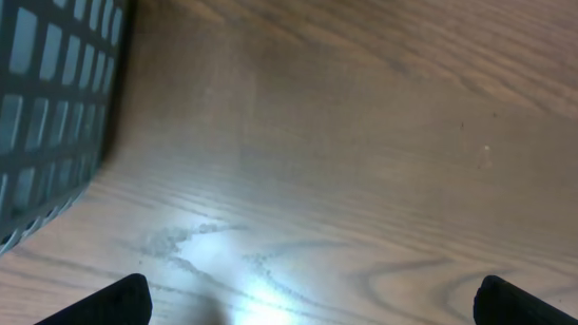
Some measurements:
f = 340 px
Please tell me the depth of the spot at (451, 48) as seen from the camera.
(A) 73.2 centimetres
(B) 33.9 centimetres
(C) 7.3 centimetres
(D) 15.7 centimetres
B
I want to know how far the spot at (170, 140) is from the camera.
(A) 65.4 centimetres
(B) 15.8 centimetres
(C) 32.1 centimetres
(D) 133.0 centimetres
C
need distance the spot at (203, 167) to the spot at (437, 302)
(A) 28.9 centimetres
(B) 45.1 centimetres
A
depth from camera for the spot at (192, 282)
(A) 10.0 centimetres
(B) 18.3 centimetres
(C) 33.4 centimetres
C
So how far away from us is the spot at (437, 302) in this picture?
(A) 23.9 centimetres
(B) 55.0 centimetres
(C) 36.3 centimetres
C
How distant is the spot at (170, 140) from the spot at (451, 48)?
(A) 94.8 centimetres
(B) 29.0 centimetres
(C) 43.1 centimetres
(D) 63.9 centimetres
B
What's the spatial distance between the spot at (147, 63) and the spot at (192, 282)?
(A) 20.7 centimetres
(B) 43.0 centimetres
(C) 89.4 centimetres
A
